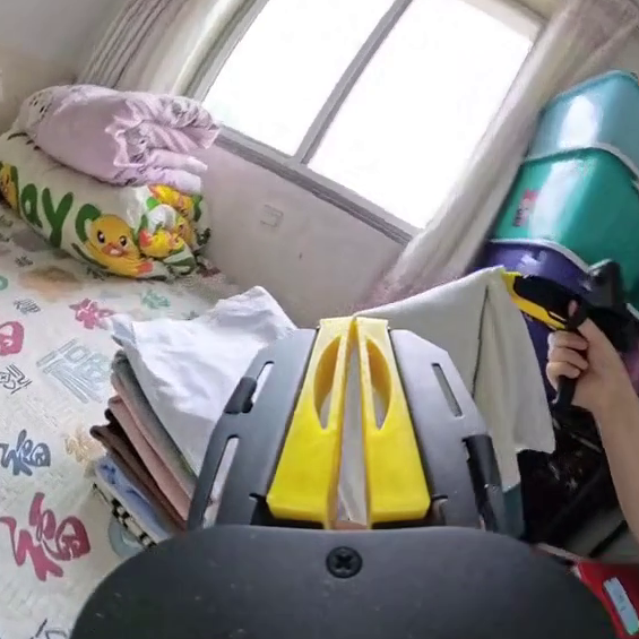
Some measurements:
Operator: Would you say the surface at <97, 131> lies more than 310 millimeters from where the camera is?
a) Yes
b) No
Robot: a
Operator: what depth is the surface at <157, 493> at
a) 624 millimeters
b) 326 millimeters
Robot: b
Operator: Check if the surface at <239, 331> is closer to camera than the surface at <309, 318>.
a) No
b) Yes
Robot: b
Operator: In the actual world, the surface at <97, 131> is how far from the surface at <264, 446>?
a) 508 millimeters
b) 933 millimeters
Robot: b
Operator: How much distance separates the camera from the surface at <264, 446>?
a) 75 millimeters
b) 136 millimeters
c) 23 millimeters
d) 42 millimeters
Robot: a
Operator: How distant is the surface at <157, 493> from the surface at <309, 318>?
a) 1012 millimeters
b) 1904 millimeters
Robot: a
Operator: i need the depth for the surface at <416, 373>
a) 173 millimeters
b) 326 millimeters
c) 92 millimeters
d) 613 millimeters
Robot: c
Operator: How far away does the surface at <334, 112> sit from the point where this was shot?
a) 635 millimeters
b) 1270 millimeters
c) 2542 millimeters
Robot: b
